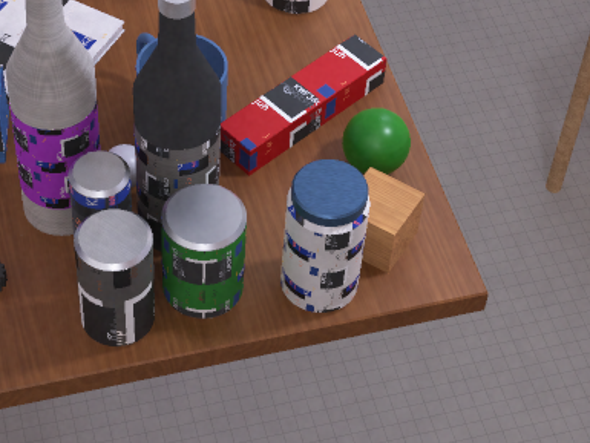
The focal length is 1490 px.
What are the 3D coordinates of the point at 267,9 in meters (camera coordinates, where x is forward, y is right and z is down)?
(1.601, -0.030, -0.228)

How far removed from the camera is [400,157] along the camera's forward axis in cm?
142.9

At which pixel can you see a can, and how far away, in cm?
[203, 250], 126.5 cm

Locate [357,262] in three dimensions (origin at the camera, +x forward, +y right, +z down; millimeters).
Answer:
(1322, 56, 37)

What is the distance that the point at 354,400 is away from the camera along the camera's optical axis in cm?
237.1

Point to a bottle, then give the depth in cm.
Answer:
[49, 101], 125.3 cm

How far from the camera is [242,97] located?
1520 mm

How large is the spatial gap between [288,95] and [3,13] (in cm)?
32.5

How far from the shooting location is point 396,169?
1.44 meters

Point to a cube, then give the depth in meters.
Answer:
(390, 219), 1.358 meters

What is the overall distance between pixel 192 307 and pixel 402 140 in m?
0.27

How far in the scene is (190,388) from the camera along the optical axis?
2368 millimetres

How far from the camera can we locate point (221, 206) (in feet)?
4.24

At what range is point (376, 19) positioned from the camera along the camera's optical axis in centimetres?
290.7

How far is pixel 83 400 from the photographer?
7.687 ft
